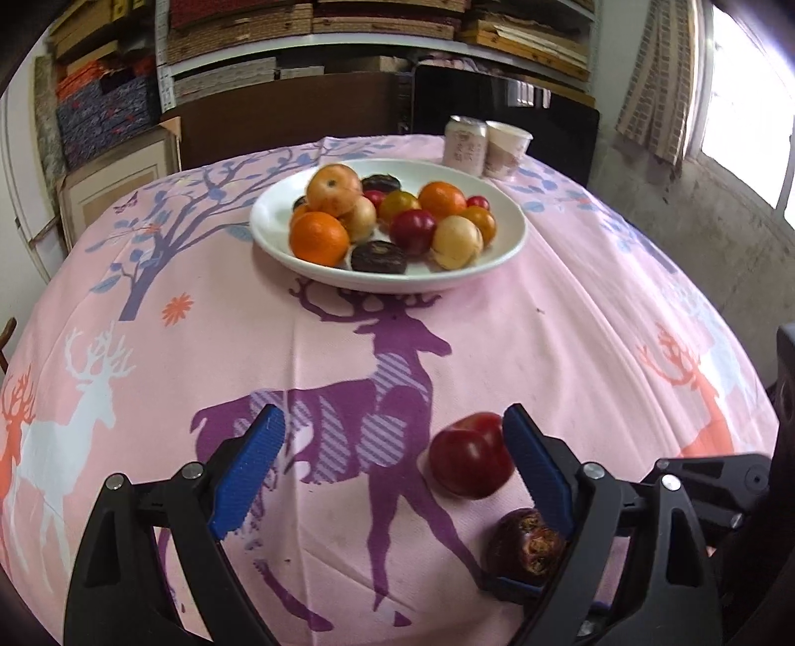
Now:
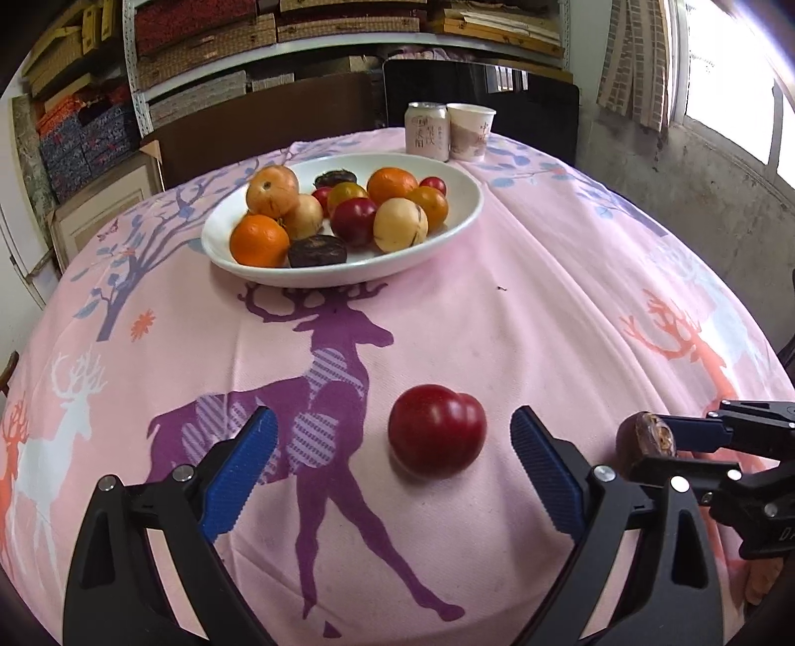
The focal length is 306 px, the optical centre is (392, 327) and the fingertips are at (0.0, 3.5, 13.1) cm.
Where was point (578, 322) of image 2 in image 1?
[603, 347]
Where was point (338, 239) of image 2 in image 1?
[396, 246]
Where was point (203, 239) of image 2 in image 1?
[253, 228]
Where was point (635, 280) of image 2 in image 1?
[649, 313]
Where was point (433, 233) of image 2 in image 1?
[486, 254]
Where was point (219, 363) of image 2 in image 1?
[276, 359]
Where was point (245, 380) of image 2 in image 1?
[307, 378]
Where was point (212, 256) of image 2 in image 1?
[268, 247]
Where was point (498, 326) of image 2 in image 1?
[538, 344]
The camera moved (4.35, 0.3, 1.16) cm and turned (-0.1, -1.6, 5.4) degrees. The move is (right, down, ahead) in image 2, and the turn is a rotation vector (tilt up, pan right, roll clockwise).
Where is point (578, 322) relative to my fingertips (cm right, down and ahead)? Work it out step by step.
Same point in image 1: (603, 347)
Lens distortion: too large to triangulate
Depth ≈ 18.0 cm
Right of the camera ≈ 12.6 cm
Down from the camera ≈ -0.4 cm
Offset = (right, down, depth) - fingertips = (12.6, -0.4, 18.0) - (0.0, 3.5, 13.1) = (12.6, -3.9, 4.9) cm
Between the fingers? no
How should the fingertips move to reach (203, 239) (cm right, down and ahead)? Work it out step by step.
Same point in image 1: (253, 228)
Lens distortion: too large to triangulate
Depth ≈ 20.9 cm
Right of the camera ≈ -15.6 cm
Down from the camera ≈ -7.2 cm
Offset = (right, down, depth) - fingertips = (-15.6, -7.2, 20.9) - (0.0, 3.5, 13.1) = (-15.6, -10.7, 7.8) cm
Between the fingers? no
